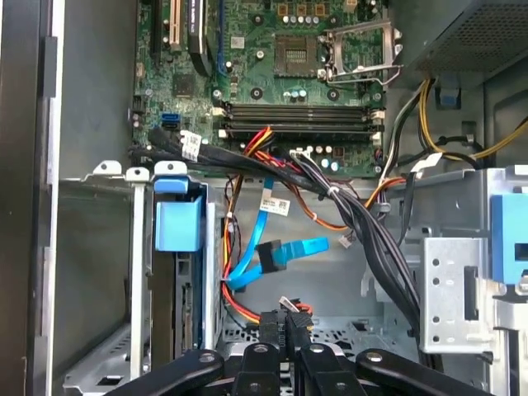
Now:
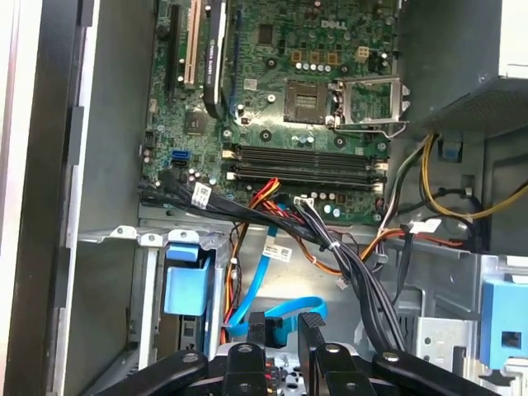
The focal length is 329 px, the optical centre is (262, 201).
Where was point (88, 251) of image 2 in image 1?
[76, 206]
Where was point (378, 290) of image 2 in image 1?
[382, 234]
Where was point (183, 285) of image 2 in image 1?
[174, 220]
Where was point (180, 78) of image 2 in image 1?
[165, 39]
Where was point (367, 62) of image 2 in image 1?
[356, 11]
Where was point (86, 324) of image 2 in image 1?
[80, 284]
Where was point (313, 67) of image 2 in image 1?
[300, 19]
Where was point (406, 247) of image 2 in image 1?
[408, 186]
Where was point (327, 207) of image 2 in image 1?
[325, 161]
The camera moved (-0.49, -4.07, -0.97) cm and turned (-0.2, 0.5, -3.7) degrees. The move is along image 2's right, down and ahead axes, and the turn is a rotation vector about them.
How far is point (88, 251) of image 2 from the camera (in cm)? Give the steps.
Same point in image 1: (76, 206)
Lens distortion: small
With the camera's turn undone = (76, 206) rotated by (0.2, -0.5, 3.7) degrees = (72, 193)
Disparity in y = 193 - 251 = -58 px
Pixels from centre = 193 - 201 = -8 px
Depth = (focal length * move down - pixels from centre * move ahead) / disparity = (329 * (-4.07) - (-8) * (-0.97)) / (-58) = (-1339.03 - 7.76) / (-58) = -1346.79 / (-58) = 23.2 cm
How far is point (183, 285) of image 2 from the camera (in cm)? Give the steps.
Same point in image 1: (174, 220)
Lens distortion: small
With the camera's turn undone = (174, 220) rotated by (0.2, -0.5, 3.7) degrees = (170, 213)
Disparity in y = 213 - 285 = -72 px
Pixels from centre = 213 - 201 = 12 px
Depth = (focal length * move down - pixels from centre * move ahead) / disparity = (329 * (-4.07) - 12 * (-0.97)) / (-72) = (-1339.03 - (-11.64)) / (-72) = -1327.39 / (-72) = 18.4 cm
